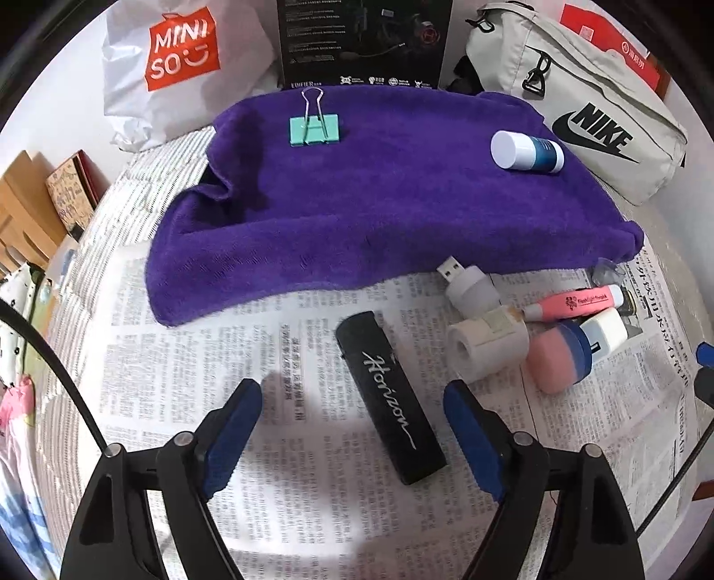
### For the white roll to be kept by the crop, which half of the frame should be trimmed off, left or right?
left

### If this image were displayed mirrored, would the pink-and-blue cap at 557,357 show up on the left or right half?
left

### If the white-and-blue bottle at 527,151 is handed over to where the green clip sits, which way does it travel in the image, left or right?
left

### In a left-to-right mirrored copy of this picture, which half holds the USB plug: left or right?
left

### For a loop over y counting down from height-1 in top-left-origin pixel coordinates, which is reached first, the green clip or the USB plug?
the USB plug

### If a caption for this image read 'the green clip is on the right, the USB plug is on the left', would the caption contain an error?
yes

